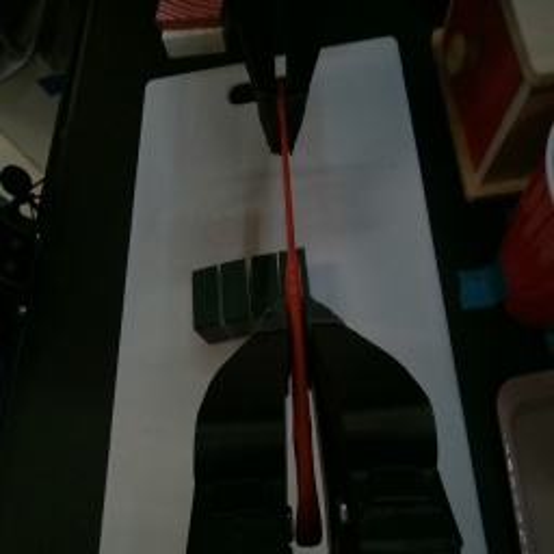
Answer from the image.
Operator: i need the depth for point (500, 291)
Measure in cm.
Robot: 25.1 cm.
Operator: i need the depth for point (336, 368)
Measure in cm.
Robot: 8.7 cm.
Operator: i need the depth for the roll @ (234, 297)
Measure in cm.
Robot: 23.6 cm.
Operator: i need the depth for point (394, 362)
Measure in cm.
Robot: 8.7 cm.
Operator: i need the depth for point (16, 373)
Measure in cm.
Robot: 30.2 cm.
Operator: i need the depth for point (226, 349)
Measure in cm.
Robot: 27.5 cm.
